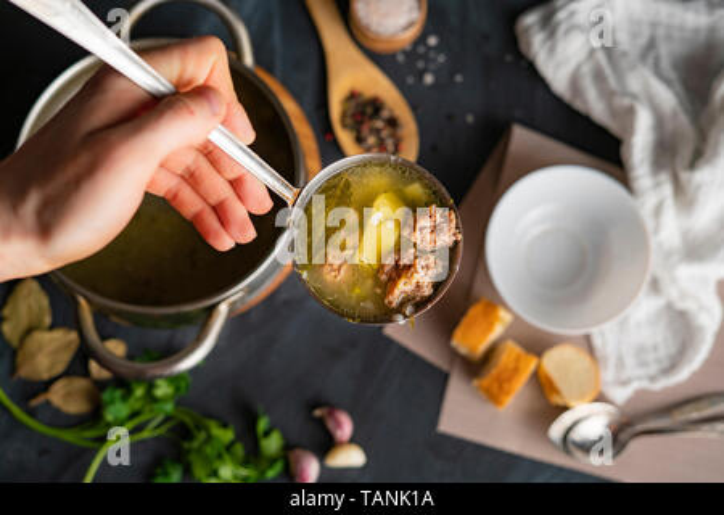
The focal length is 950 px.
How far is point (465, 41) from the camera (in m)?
0.719
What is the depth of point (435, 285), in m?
0.522
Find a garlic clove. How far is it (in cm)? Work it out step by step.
Position in the image: (346, 456)
Edges: (325, 457), (366, 456)
Apparent span = sqrt((366 - 325)^2 + (457 - 456)^2) = 41 px
True span ≈ 2.9 cm
Depth = focal length * true span / apparent span = 950 * 2.9 / 41 = 67.2 cm
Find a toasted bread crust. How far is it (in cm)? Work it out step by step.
Position in the image: (505, 374)
Edges: (489, 399), (522, 348)
Apparent span = sqrt((522 - 489)^2 + (399 - 348)^2) = 61 px
True span ≈ 4.3 cm
Depth = focal length * true span / apparent span = 950 * 4.3 / 61 = 67.0 cm
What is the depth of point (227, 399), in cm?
69.6
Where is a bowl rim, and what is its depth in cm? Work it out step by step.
Position in the image: (636, 216)
Edges: (551, 166), (589, 332)
Apparent span = sqrt((589 - 551)^2 + (332 - 166)^2) = 170 px
True span ≈ 12.0 cm
Depth = focal length * true span / apparent span = 950 * 12.0 / 170 = 67.1 cm
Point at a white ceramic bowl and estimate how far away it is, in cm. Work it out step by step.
Position in the image: (568, 248)
Edges: (538, 171), (599, 325)
Apparent span = sqrt((599 - 538)^2 + (325 - 171)^2) = 166 px
True span ≈ 12.1 cm
Depth = focal length * true span / apparent span = 950 * 12.1 / 166 = 69.2 cm
